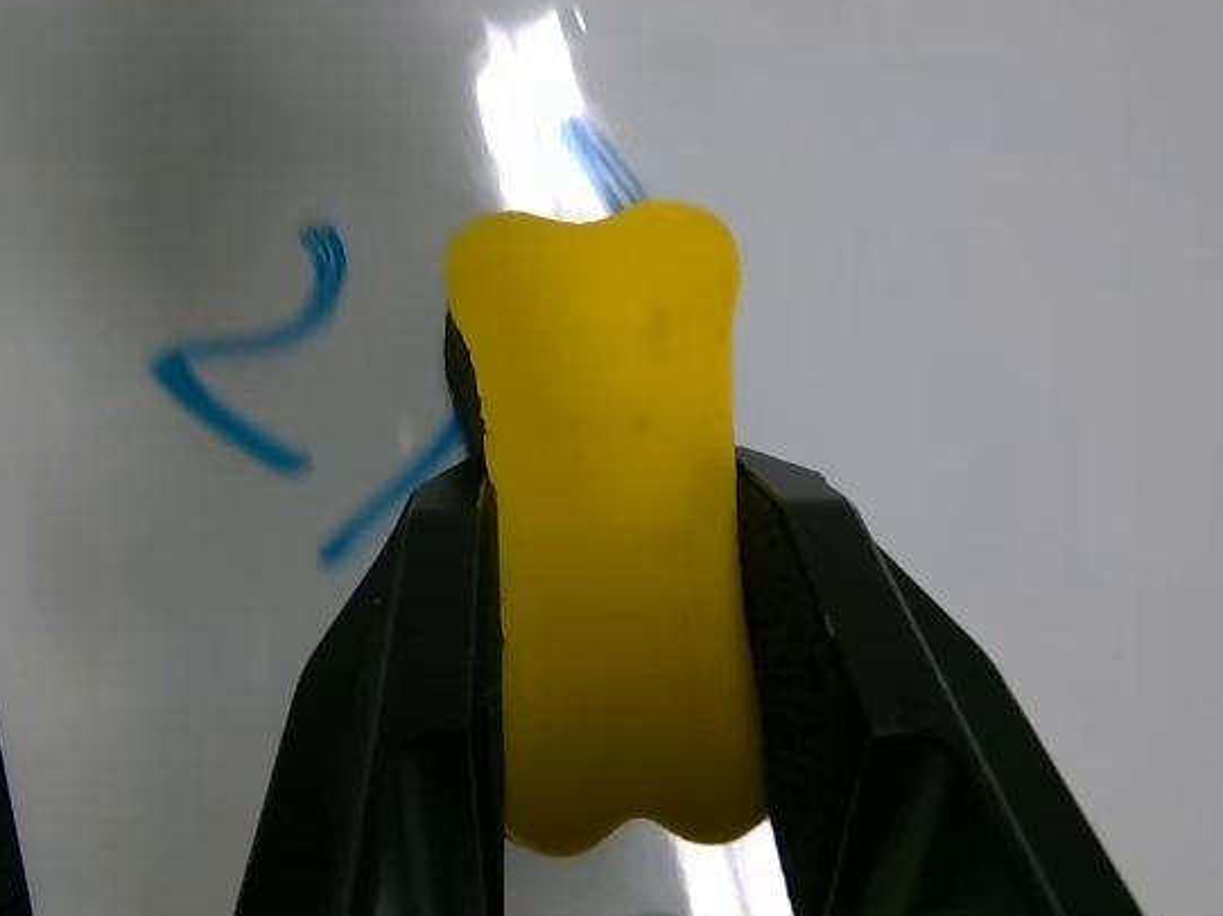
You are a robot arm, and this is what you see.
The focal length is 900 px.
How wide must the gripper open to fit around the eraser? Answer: 2.3 centimeters.
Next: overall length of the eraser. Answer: 5.8 centimeters.
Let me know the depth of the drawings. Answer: 12.3 centimeters.
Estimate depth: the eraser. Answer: 8.4 centimeters.
